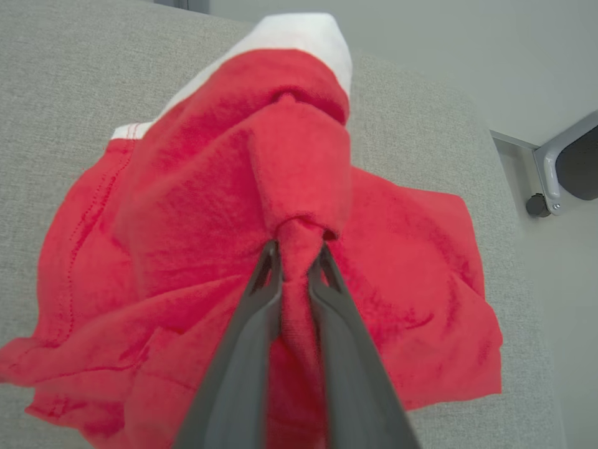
Which is farther away in this picture, point column 367, row 154 or point column 242, row 110? Answer in a sentence.
Point column 367, row 154 lies farther out.
Please give distance of point column 91, row 151 from point column 367, row 154. Answer in centimeters. Tell me briefly.
Roughly 22.7cm.
Is point column 384, row 111 more remote from the camera than point column 52, row 162?
yes
